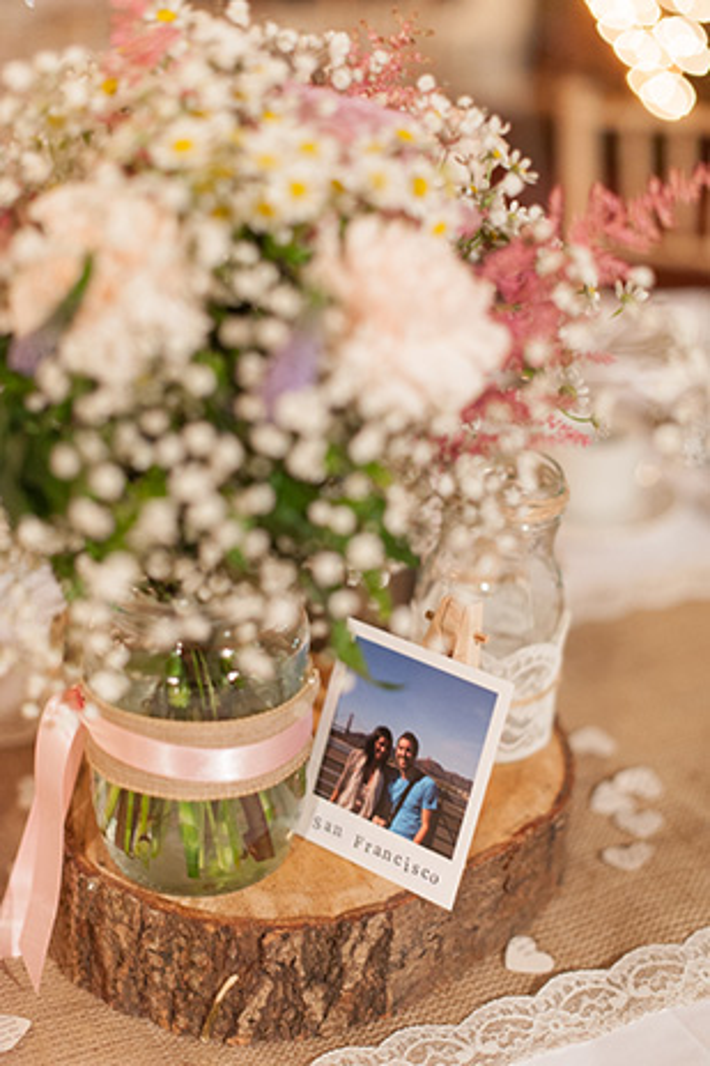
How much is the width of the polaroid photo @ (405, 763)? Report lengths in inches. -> Looks like 3.2 inches.
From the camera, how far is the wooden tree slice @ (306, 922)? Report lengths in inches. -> The depth is 30.4 inches.
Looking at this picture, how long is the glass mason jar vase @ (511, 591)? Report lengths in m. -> 0.144 metres or so.
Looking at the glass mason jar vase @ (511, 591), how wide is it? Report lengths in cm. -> Probably around 7.3 centimetres.
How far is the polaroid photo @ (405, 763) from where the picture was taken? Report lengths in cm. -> 80.1 centimetres.
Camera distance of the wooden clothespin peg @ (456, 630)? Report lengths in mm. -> 811 millimetres or so.
